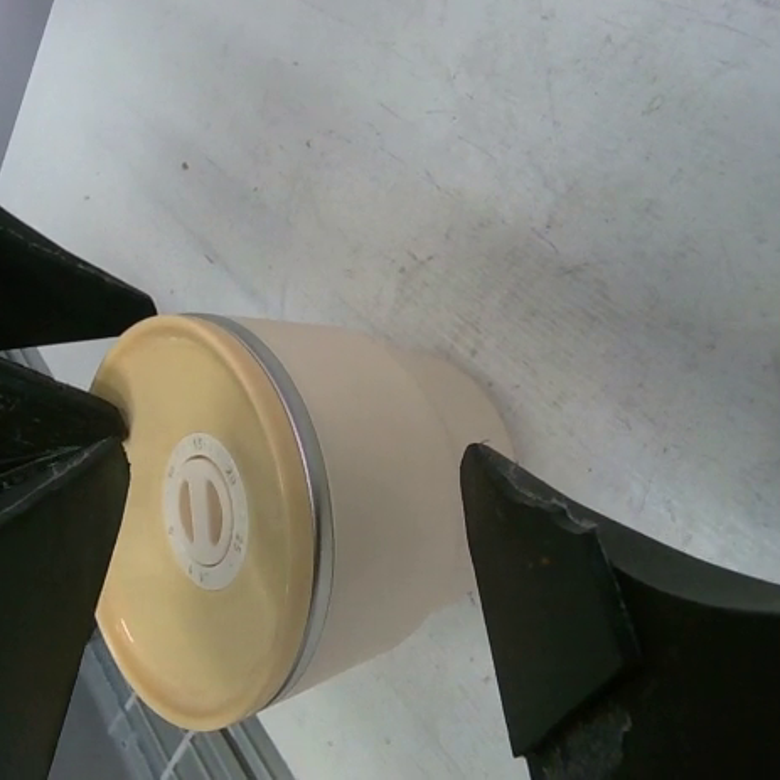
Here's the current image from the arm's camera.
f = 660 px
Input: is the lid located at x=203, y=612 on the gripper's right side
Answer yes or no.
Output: no
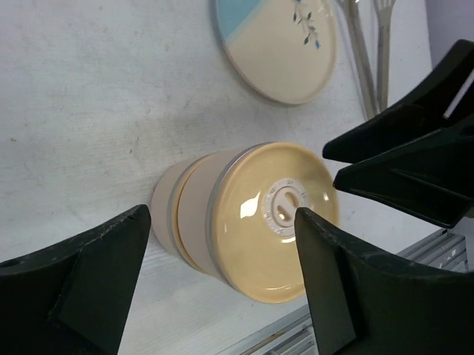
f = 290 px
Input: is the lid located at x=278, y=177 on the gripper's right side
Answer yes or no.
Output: yes
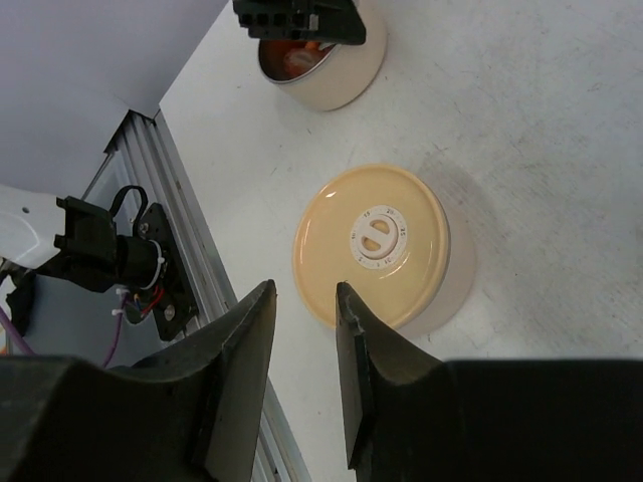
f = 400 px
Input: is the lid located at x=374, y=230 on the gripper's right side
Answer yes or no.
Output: yes
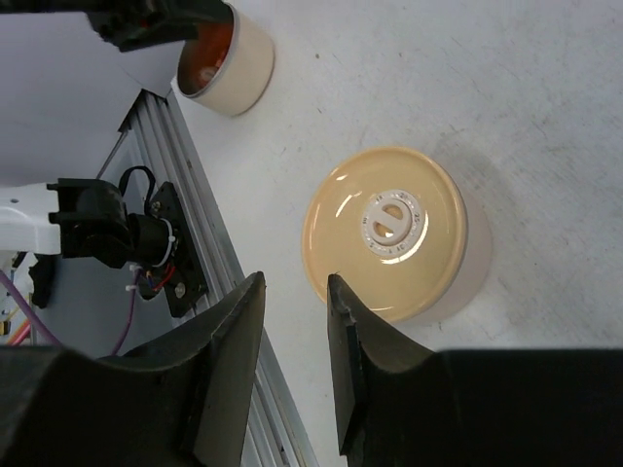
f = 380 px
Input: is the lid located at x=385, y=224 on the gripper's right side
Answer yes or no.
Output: yes
